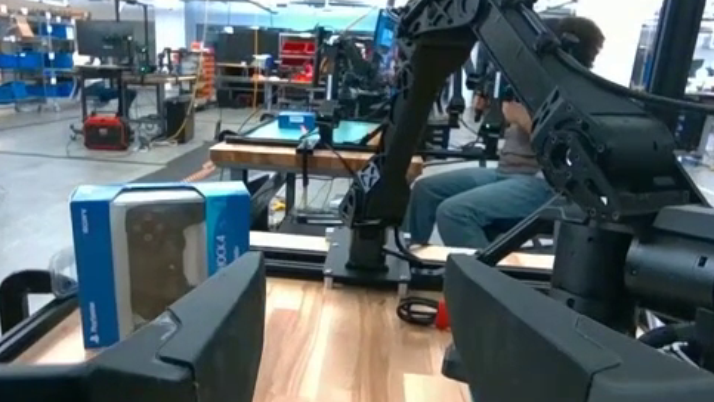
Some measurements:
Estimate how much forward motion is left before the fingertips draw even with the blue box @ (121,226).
14.0 in
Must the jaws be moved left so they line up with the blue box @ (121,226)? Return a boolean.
true
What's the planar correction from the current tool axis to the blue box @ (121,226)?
8.7 in to the left and 5.7 in down
